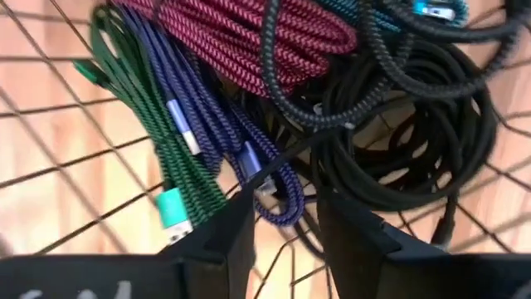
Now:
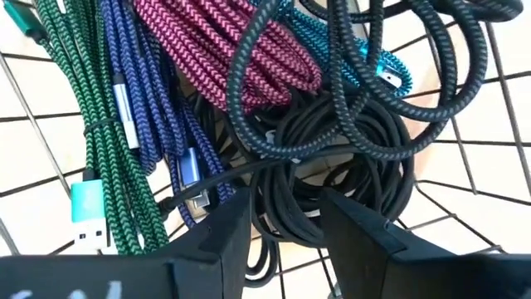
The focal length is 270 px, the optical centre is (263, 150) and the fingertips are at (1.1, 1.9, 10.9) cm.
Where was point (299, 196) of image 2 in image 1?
[364, 163]
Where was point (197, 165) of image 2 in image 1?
[256, 156]
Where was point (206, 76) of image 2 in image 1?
[242, 70]
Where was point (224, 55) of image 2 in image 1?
[254, 45]
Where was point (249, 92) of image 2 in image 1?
[287, 73]
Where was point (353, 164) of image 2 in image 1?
[417, 116]
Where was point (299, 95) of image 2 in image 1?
[337, 60]
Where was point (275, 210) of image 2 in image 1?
[343, 183]
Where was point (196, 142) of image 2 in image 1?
[250, 135]
